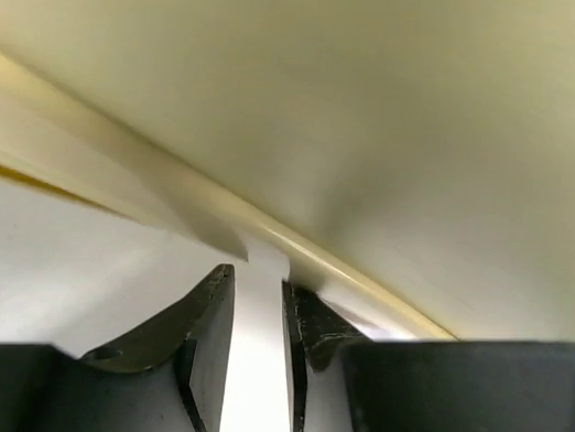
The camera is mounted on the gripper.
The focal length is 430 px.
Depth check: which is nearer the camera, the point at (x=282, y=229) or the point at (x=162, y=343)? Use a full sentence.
When the point at (x=282, y=229) and the point at (x=162, y=343) are compared by distance to the camera, the closer is the point at (x=162, y=343).
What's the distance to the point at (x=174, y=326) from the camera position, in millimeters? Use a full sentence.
The point at (x=174, y=326) has a depth from the camera of 100 mm.
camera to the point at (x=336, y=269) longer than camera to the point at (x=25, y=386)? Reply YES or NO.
YES
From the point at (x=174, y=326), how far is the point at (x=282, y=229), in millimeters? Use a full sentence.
The distance of the point at (x=174, y=326) from the point at (x=282, y=229) is about 45 mm.
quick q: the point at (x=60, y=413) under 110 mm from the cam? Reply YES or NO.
YES
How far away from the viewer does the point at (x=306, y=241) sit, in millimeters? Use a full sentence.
The distance from the camera to the point at (x=306, y=241) is 133 mm.
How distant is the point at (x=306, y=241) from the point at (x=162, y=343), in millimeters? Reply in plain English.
Straight-line distance, the point at (x=162, y=343) to the point at (x=306, y=241): 58 mm.
